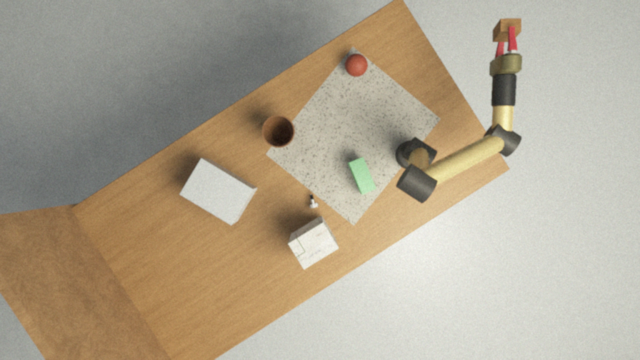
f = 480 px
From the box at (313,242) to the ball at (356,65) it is seventeen inches.
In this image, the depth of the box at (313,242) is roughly forty-one inches.
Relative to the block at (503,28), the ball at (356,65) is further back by seven inches.
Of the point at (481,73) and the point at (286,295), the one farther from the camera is the point at (481,73).
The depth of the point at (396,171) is forty-eight inches.
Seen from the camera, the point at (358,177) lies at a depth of forty-six inches.
